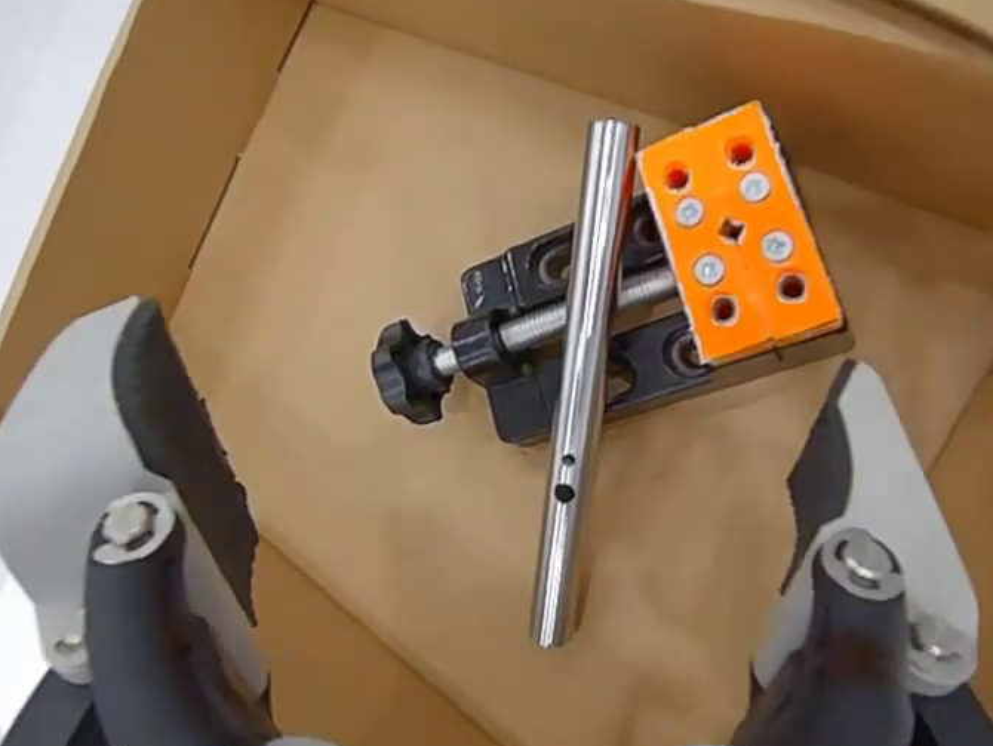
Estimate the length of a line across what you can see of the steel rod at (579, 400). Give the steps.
Physical size ~ 14.6 cm
Opposite edges: (551, 647), (612, 119)
Size in the image = sqrt((612 - 551)**2 + (647 - 119)**2) = 532 px
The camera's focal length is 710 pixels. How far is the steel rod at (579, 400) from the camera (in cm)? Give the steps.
Distance from the camera = focal length * physical size / size in the image = 710 * 14.6 / 532 = 19.5 cm
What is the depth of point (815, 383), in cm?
19.8
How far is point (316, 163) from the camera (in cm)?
28.4
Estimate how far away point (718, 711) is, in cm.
19.5
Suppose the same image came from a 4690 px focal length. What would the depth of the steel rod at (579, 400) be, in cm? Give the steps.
Distance from the camera = focal length * physical size / size in the image = 4690 * 14.6 / 532 = 128.7 cm
